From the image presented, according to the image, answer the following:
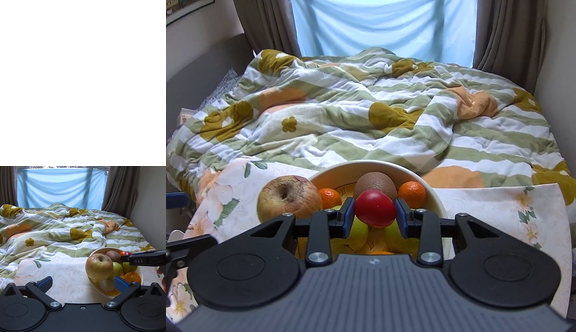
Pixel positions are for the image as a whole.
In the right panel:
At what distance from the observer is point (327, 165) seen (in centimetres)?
50.5

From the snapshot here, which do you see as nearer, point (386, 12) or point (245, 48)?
point (386, 12)

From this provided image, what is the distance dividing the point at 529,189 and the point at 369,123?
1.625 feet

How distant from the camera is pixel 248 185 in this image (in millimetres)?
283

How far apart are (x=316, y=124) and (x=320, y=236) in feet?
1.992

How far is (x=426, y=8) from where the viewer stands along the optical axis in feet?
2.995

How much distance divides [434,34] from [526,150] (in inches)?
38.22

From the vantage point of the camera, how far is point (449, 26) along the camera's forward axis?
3.157 ft

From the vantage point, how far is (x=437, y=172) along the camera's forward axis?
0.455 meters

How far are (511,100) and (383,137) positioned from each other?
24.60 inches

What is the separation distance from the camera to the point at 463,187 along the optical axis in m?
0.394

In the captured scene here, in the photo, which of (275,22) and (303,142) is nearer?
(303,142)

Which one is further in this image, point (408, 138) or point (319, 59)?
point (319, 59)

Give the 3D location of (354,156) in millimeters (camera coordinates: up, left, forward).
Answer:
(2, 54, 540)

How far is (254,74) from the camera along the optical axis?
2.729 ft

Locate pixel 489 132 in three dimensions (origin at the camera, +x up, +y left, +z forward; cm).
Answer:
(8.7, -40.5, 57.9)

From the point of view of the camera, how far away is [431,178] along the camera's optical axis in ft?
1.443
